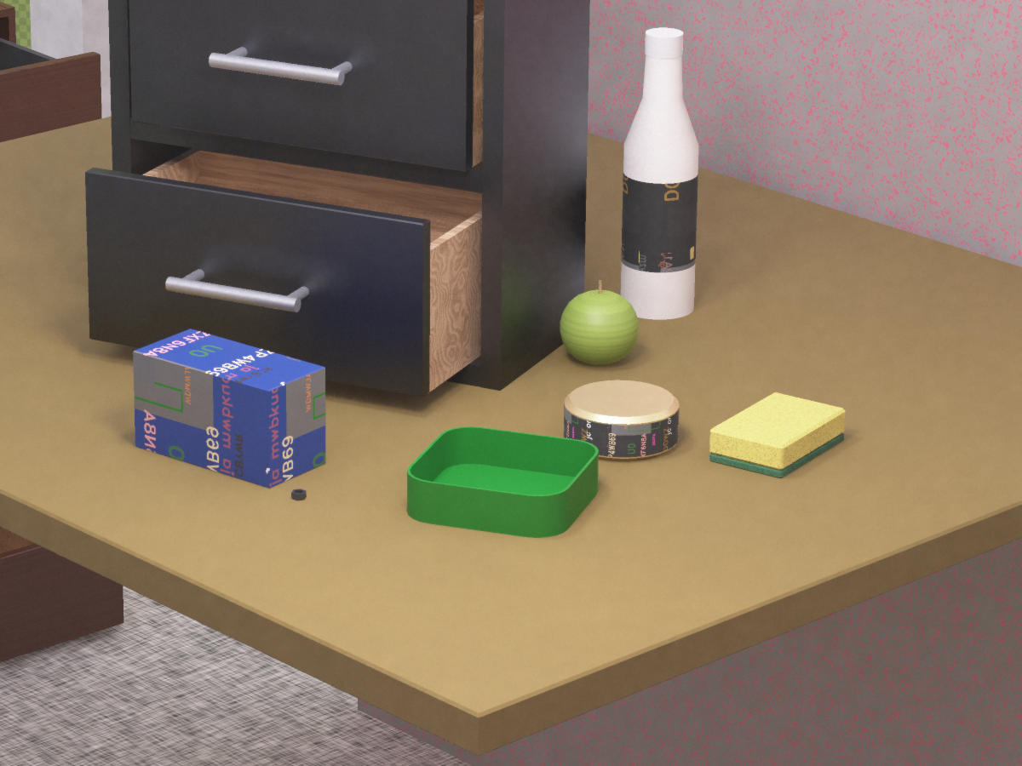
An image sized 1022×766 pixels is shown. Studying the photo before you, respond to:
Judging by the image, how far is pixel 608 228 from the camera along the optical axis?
10.960 feet

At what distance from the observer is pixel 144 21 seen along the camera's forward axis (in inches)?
117.35

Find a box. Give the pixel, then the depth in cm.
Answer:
[230,408], 277.2 cm

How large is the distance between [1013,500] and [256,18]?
681mm

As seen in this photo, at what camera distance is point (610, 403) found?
2843 mm

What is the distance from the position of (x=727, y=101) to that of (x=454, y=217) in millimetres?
538

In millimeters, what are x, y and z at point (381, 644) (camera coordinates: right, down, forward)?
(-84, 171, 2520)

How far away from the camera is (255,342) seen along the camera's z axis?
9.658ft

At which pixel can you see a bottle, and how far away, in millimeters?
(660, 189), 3082 millimeters

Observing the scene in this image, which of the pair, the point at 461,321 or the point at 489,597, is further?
the point at 461,321

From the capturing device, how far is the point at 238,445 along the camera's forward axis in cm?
277.8

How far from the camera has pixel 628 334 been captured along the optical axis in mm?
2997

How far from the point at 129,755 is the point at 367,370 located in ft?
3.910

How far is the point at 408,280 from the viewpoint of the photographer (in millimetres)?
2869

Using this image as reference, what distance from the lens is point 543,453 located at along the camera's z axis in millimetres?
2792

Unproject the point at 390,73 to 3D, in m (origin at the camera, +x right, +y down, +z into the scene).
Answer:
(-0.090, -0.232, 2.903)

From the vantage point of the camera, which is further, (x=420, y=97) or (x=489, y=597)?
(x=420, y=97)

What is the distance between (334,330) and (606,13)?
764mm
